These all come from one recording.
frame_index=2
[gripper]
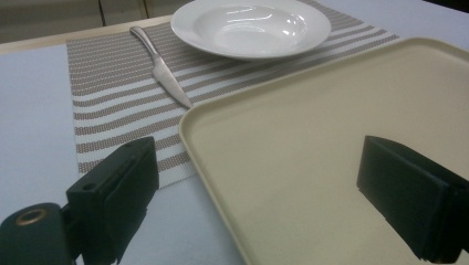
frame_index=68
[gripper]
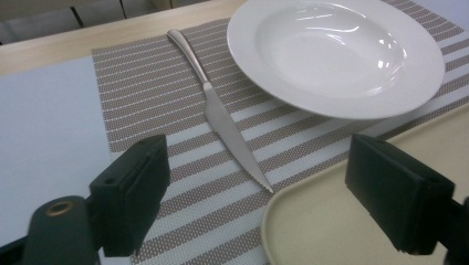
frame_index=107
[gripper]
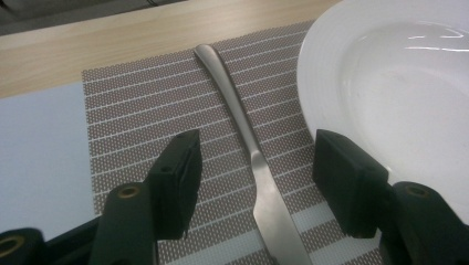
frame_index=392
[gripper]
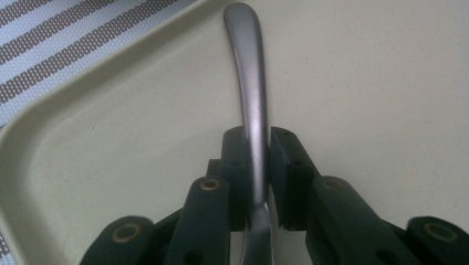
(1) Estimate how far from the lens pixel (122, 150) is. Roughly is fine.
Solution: 0.11 m
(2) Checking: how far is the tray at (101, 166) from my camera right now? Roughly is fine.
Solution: 0.11 m
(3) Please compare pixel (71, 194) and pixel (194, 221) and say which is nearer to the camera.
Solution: pixel (194, 221)
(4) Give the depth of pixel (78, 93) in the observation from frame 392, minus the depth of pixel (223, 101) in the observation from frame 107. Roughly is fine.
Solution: -0.06 m
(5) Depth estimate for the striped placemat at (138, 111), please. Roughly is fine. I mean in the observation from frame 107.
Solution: 0.17 m
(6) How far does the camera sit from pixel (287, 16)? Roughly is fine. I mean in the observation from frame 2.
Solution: 0.36 m
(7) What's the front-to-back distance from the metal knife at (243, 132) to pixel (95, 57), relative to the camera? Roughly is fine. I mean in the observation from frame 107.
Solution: 0.04 m
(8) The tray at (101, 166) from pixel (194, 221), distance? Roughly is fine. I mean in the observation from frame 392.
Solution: 0.08 m
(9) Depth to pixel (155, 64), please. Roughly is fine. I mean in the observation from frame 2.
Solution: 0.30 m
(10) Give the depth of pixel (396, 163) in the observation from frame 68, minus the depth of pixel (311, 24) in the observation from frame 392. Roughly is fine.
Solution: -0.06 m
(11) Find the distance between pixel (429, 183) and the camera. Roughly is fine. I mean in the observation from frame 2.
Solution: 0.06 m
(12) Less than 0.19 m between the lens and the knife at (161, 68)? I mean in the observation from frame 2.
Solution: no
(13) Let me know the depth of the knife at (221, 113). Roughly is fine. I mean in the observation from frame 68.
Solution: 0.22 m
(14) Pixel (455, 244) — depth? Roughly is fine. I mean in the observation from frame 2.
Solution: 0.06 m
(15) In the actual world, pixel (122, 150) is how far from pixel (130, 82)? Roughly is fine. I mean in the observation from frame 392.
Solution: 0.04 m
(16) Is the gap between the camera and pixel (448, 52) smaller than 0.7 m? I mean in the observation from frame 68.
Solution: yes
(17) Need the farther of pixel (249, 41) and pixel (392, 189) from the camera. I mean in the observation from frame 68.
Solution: pixel (249, 41)
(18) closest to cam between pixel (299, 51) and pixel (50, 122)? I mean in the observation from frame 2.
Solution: pixel (50, 122)
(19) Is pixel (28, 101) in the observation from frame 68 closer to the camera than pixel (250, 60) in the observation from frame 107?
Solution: no
